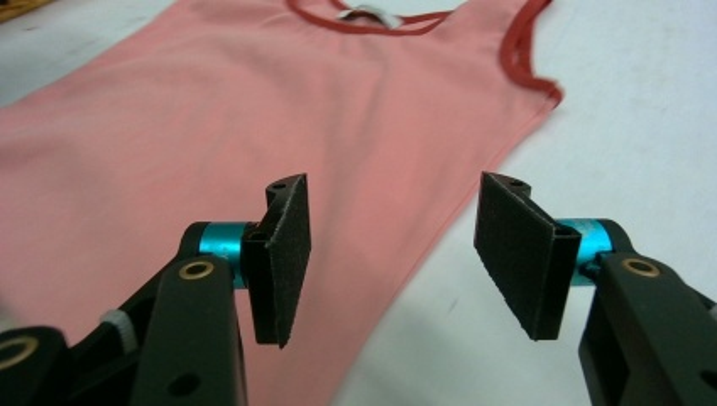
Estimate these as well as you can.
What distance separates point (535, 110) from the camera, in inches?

8.4 inches

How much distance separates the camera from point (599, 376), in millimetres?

69 millimetres

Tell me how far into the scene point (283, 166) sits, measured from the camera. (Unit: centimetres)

20.0 centimetres

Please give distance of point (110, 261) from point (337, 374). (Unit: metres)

0.119 metres

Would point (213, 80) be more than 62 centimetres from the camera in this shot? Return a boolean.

false

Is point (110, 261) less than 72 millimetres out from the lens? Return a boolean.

false

